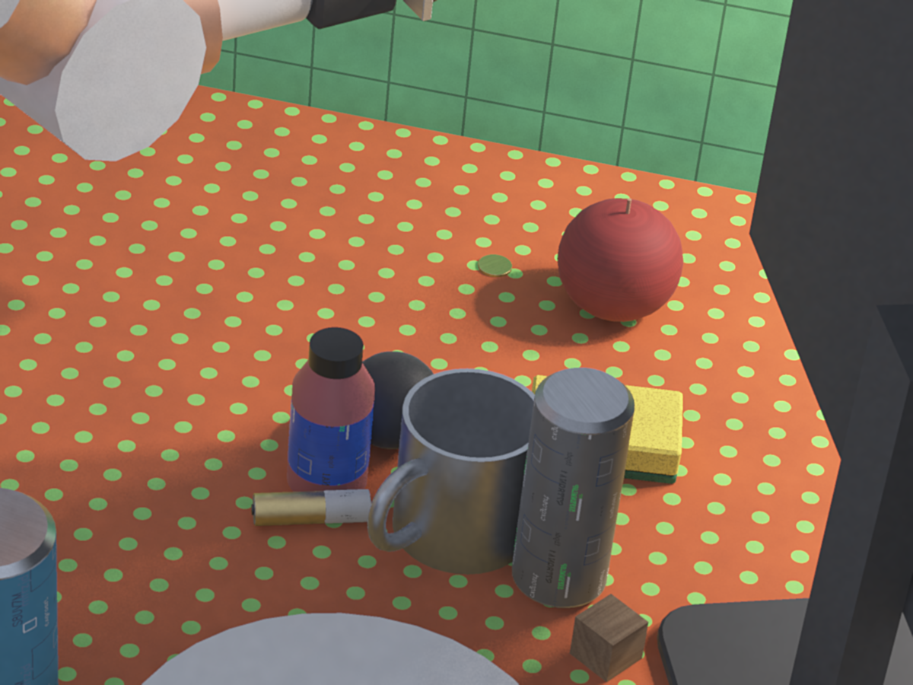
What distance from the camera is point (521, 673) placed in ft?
4.700

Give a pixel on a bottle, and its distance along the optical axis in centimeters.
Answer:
(331, 415), 148.1 centimeters

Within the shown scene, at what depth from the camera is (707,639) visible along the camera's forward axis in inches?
57.07

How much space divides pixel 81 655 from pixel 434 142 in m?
0.531

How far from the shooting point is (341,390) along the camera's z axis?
4.850 ft

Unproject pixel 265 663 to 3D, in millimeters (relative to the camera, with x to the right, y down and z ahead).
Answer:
(-100, 168, 1404)

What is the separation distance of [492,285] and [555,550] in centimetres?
29.4

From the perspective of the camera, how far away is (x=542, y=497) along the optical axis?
4.680 ft

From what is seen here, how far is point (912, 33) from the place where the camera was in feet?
4.137

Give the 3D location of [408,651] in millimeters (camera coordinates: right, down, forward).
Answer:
(-25, 163, 1416)

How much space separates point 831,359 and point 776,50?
481 mm

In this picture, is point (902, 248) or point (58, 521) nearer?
point (902, 248)

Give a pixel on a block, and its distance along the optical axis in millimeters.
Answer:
[609, 637], 1419 millimeters

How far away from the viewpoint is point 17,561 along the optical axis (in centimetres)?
129.3

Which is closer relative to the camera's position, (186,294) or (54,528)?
(54,528)

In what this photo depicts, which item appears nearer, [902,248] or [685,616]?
[902,248]

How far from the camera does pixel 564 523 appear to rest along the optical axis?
1.429 metres

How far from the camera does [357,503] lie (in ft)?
4.928

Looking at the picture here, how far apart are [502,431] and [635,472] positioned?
0.306ft
